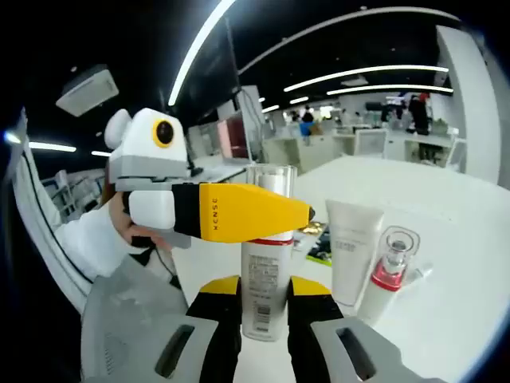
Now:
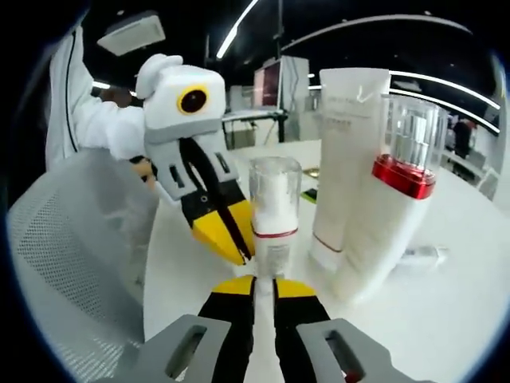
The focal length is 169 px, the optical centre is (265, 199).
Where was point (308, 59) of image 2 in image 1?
[256, 85]
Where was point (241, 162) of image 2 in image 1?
hidden
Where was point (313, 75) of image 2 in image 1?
[264, 99]
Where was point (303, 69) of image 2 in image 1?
[253, 96]
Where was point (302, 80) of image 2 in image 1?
[255, 107]
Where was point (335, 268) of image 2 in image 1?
[353, 312]
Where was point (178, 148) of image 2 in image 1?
hidden
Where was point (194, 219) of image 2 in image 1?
moved
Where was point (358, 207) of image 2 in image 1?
[363, 289]
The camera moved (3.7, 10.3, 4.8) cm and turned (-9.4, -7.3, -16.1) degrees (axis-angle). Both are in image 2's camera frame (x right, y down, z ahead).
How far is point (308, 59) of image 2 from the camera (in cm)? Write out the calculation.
In image 1: (256, 85)
Lens distortion: too large to triangulate
Depth by eye ≈ 341.9 cm
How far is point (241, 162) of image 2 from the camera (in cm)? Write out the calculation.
In image 1: hidden, so can't triangulate
Depth by eye ≈ 47.1 cm
